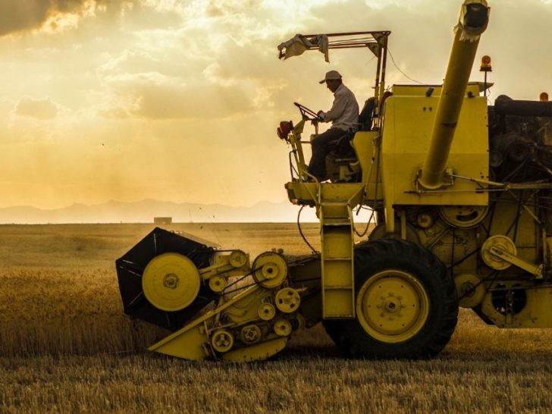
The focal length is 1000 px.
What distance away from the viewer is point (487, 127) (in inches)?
482

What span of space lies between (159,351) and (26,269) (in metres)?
12.6

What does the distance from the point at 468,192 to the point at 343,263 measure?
1890mm

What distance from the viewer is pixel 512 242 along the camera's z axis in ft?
40.9

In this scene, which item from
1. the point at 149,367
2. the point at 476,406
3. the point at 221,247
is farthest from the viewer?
the point at 221,247

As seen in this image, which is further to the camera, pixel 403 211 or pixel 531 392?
pixel 403 211

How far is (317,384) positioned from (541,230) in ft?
13.7

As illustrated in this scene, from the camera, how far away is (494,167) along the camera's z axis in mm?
12577

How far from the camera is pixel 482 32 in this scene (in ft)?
31.5

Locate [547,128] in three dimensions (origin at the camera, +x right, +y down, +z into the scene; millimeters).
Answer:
(3428, -990, 12654)

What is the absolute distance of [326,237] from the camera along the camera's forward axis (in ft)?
38.0

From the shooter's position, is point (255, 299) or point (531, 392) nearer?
point (531, 392)

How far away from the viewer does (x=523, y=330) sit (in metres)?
15.8

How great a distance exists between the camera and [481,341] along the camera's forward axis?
1443 centimetres

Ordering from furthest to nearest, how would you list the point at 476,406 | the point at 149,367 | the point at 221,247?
the point at 221,247 → the point at 149,367 → the point at 476,406

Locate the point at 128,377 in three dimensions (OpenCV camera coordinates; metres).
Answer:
(-1.58, 1.82, 10.64)

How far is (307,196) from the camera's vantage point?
41.1 ft

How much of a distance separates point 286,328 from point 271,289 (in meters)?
0.50

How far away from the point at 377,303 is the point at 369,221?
4.54ft

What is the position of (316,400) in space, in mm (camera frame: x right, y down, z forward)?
(379, 1812, 9338)

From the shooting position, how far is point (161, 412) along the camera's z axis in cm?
878

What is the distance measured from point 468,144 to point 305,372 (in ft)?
11.6
